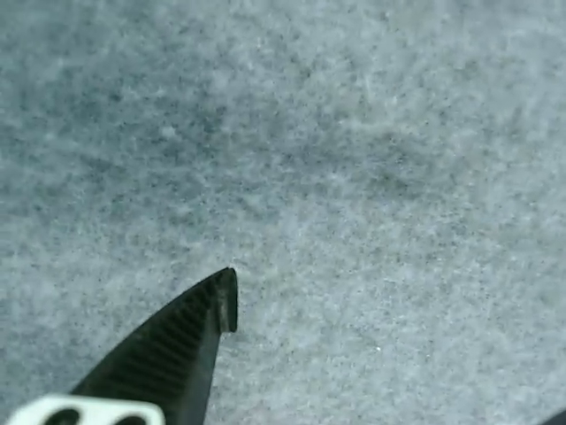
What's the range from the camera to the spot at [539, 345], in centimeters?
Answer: approx. 17.0 centimeters
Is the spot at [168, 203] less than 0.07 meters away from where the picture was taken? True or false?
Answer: false
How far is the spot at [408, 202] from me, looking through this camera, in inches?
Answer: approx. 6.1 inches
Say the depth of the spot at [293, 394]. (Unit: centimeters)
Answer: approx. 16.4 centimeters
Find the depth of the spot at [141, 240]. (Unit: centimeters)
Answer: approx. 14.9 centimeters
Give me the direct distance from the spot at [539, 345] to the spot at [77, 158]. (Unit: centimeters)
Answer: approx. 19.8 centimeters
